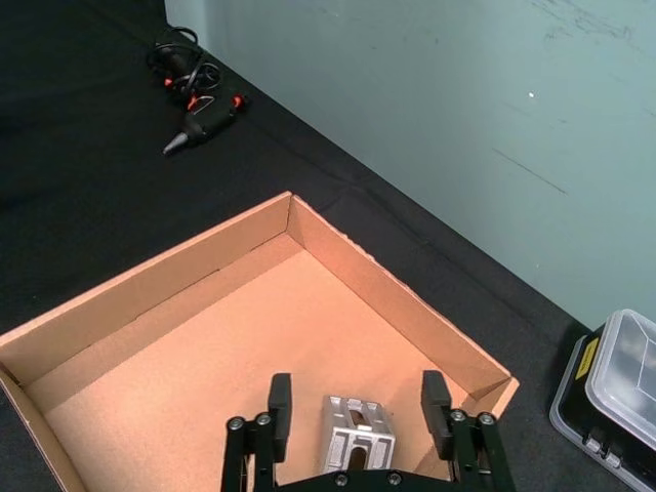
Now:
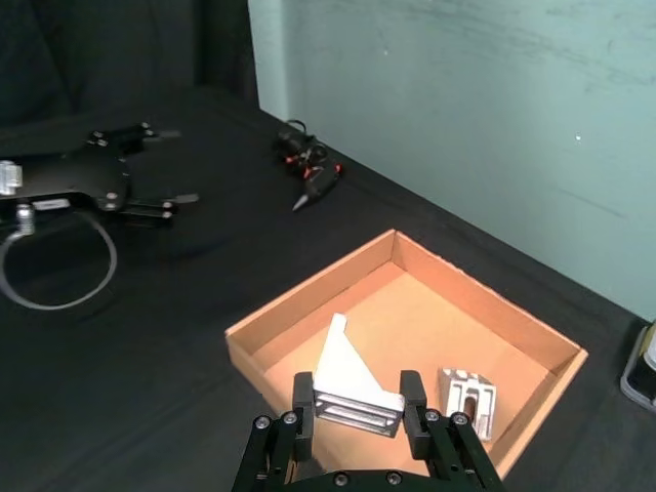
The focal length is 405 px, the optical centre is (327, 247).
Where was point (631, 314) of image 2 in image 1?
[569, 316]
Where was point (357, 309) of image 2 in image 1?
[228, 300]
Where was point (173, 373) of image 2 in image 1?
out of view
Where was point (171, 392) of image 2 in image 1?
out of view
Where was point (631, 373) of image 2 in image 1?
[564, 400]
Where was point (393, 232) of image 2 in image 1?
[288, 196]
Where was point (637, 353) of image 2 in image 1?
[572, 372]
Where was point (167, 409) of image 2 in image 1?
out of view
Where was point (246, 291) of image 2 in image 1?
[67, 268]
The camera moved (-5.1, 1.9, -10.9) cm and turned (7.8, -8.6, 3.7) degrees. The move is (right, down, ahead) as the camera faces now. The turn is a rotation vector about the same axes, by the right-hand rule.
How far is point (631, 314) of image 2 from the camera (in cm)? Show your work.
Same point in image 1: (569, 316)
Lens distortion: small
Corrected for the turn = (569, 316) rotated by (-7.8, 8.6, -3.7) degrees = (677, 365)
Parallax in y = 365 - 314 = 51 px
Pixels from centre = 365 - 247 = 118 px
Depth = (focal length · move down - pixels from centre · move ahead) / parallax = (405 · 1.9 - 118 · (-10.9)) / 51 = (769.5 - (-1286.2)) / 51 = 2055.7 / 51 = 40.3 cm
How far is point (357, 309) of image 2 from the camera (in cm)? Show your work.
Same point in image 1: (228, 300)
Lens distortion: small
Corrected for the turn = (228, 300) rotated by (-7.8, 8.6, -3.7) degrees = (294, 360)
Parallax in x = 294 - 357 = -63 px
Pixels from centre = 294 - 327 = -33 px
Depth = (focal length · move right - pixels from centre · move ahead) / parallax = (405 · (-5.1) - (-33) · (-10.9)) / (-63) = (-2065.5 - 359.7) / (-63) = -2425.2 / (-63) = 38.5 cm
